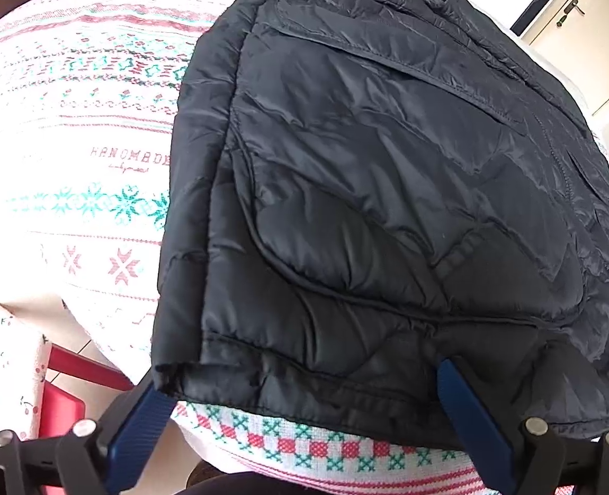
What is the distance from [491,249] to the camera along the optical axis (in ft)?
0.405

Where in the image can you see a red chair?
[68,403]

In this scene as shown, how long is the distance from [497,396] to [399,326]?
0.041 m

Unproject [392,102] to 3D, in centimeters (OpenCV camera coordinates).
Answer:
(4.4, -7.5, 15.2)

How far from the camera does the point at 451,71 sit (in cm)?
17.6

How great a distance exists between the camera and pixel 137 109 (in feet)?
0.463

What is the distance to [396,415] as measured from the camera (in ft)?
0.296

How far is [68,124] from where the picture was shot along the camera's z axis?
0.411 ft

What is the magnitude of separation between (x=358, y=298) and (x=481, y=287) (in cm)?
5.3

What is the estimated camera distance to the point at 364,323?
0.322 feet

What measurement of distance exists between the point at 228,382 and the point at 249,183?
65 mm

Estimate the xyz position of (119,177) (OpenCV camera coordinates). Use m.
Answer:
(-0.079, -0.031, 0.121)

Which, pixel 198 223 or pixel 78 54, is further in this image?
pixel 78 54

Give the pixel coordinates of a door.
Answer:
[608,27]

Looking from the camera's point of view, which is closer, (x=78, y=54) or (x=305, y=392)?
(x=305, y=392)

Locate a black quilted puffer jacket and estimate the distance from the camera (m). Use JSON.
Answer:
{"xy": [390, 190], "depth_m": 0.121}

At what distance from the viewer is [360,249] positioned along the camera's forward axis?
10.5 cm

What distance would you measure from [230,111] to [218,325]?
0.089m

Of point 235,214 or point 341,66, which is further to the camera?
point 341,66

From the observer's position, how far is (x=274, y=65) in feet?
0.470
